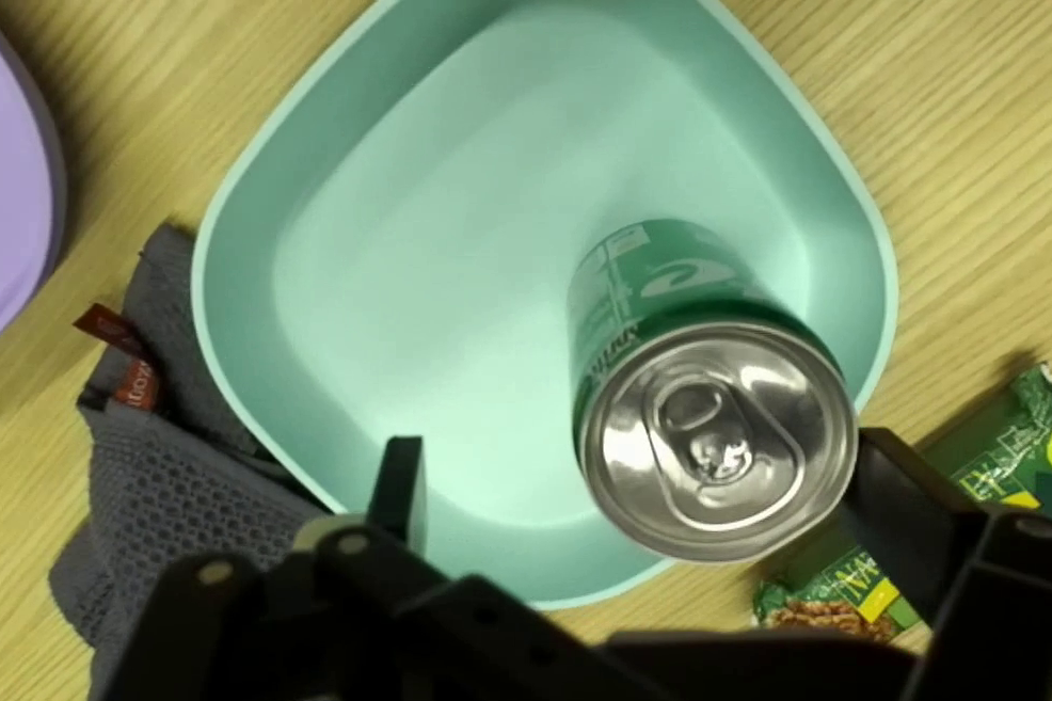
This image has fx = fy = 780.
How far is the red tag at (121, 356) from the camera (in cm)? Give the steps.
Actual span ≈ 4.0 cm
Edge pixels: (93, 304), (149, 409)
Span in the image = sqrt((149 - 93)^2 + (409 - 304)^2) = 119 px
Distance = focal length * actual span / span in the image = 780 * 4.0 / 119 = 26.2 cm
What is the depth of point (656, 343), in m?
0.15
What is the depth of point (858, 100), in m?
0.23
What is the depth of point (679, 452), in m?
0.16
